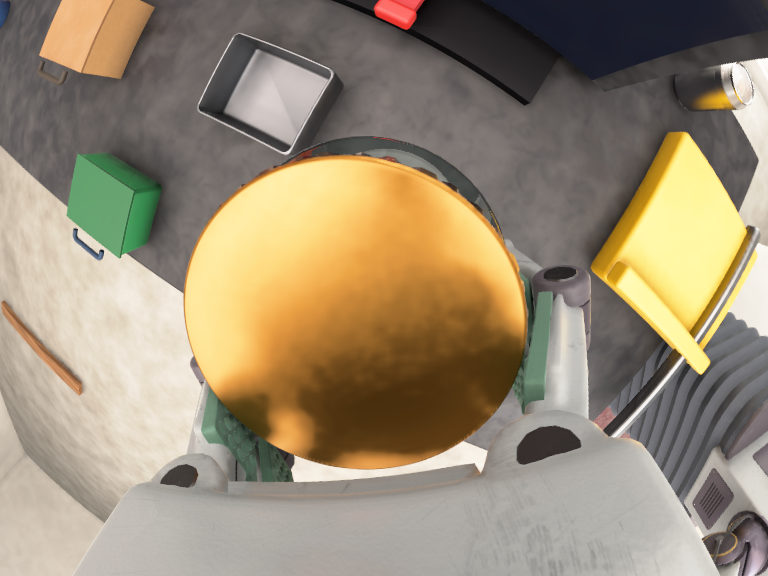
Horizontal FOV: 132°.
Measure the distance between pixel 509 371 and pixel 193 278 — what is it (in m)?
0.062

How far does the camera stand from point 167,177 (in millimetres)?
375

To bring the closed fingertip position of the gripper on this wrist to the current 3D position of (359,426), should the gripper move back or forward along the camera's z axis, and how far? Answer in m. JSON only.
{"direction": "back", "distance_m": 0.062}

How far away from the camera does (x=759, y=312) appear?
0.618m

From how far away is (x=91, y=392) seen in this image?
1855 millimetres

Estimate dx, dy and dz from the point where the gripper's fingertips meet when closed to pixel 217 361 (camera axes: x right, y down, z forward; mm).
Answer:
(-39, -4, -66)

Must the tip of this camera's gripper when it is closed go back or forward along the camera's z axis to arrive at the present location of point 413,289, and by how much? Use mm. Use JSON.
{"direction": "back", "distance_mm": 74}

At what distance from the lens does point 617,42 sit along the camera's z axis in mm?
180

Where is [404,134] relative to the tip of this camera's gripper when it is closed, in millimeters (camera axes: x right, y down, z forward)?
(18, -191, 220)

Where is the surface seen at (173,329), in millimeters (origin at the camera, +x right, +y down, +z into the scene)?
(-1137, 224, 1549)

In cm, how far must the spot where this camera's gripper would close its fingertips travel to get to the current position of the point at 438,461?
194.5

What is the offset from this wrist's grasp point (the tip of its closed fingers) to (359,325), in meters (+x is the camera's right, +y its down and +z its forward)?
(-0.009, -0.012, -0.071)

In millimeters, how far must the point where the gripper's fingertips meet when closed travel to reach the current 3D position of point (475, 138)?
303

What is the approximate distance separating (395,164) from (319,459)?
0.213 feet

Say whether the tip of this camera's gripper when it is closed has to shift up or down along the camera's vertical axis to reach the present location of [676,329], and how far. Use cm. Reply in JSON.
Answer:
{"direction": "down", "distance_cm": 3.8}

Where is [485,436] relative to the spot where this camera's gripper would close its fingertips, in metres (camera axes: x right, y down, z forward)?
(0.163, 0.227, 0.371)

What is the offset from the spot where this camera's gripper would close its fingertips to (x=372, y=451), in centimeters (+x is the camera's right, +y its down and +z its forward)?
(-0.7, 1.7, -6.0)

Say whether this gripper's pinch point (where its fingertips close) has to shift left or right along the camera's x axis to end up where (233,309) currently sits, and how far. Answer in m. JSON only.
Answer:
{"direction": "left", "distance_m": 0.033}

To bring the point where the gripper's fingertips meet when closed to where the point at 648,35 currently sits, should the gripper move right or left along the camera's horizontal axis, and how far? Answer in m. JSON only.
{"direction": "right", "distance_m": 0.197}

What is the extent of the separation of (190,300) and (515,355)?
0.063 m
